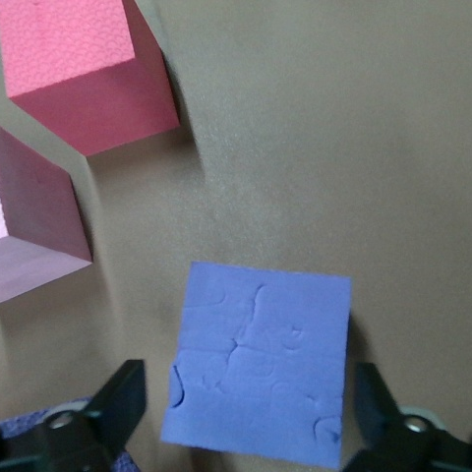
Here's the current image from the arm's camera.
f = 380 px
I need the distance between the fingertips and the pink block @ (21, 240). 11.2 centimetres
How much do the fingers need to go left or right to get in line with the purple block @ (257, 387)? 0.5 centimetres right
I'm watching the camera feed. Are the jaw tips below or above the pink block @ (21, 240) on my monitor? below
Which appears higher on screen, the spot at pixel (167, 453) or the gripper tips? the gripper tips
